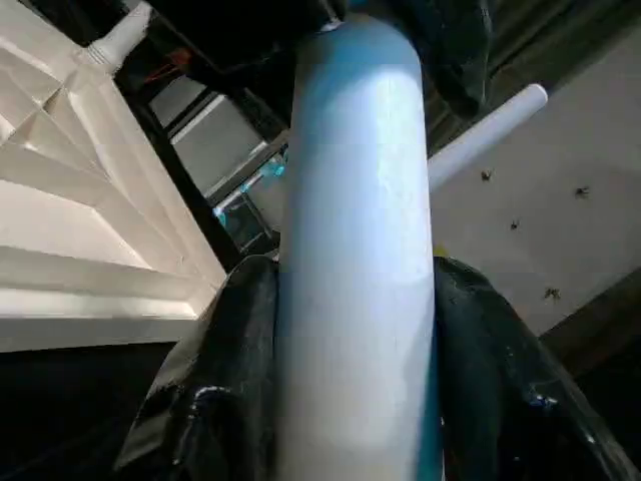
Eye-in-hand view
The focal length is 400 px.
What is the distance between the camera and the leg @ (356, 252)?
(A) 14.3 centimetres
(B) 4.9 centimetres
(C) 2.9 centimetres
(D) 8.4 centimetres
D
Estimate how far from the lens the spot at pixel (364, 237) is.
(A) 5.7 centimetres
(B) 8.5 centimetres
B
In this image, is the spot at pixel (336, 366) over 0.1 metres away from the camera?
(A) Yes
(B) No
B
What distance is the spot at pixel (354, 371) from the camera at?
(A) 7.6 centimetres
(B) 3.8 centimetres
A
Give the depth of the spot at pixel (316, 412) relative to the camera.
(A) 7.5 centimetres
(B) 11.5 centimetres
A
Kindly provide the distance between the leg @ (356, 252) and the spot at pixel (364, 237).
0.4 centimetres
